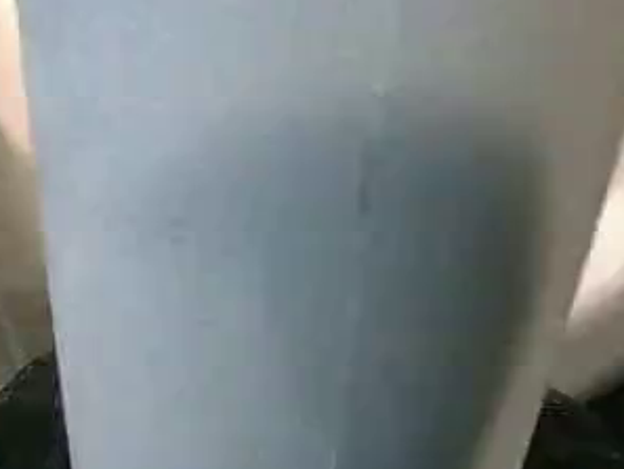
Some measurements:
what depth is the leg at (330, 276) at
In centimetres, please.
5.3 cm.
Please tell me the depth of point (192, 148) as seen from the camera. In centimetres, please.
5.1 cm.
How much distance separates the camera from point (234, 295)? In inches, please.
2.1 in.
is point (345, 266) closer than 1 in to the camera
No.
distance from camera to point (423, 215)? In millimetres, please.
52 mm.
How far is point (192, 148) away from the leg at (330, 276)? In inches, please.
0.5 in.
